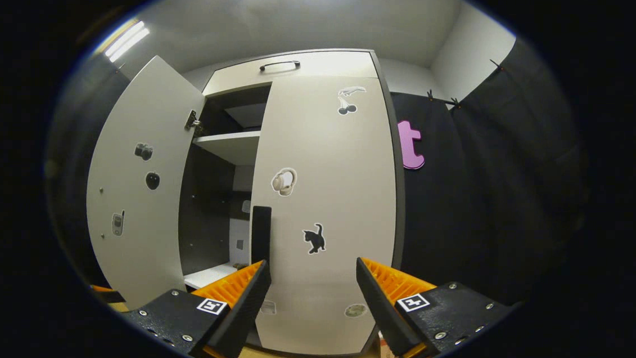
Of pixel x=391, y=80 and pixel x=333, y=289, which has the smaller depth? pixel x=333, y=289
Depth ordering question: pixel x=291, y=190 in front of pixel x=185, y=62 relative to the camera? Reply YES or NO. YES
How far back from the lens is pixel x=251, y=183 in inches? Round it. 25
